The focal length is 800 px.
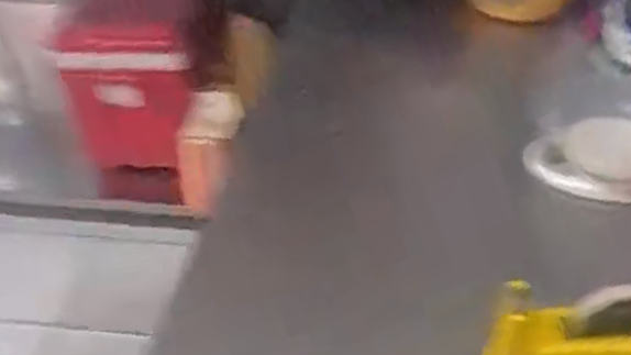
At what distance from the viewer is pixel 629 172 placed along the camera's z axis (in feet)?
3.003

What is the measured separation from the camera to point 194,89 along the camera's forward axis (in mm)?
1927

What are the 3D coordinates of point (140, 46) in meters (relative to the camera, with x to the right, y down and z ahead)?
(-0.398, -0.299, 1.923)

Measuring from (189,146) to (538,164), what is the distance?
1.213m

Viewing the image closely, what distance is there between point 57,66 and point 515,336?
5.269 ft

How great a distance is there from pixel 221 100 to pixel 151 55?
0.192m

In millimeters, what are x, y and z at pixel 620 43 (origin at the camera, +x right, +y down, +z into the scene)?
(373, -164, 953)

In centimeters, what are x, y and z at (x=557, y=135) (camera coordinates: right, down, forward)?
(29.1, -5.0, 93.7)

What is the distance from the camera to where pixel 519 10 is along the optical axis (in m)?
1.184

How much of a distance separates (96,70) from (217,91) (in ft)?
0.953

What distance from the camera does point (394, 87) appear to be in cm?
182.7

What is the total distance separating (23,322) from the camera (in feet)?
6.315

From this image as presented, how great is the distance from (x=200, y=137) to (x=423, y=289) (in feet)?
3.023

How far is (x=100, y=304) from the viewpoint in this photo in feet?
6.266

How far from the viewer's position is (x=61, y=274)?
2.005 m

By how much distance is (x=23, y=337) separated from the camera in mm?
1891

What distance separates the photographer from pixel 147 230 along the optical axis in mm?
2054
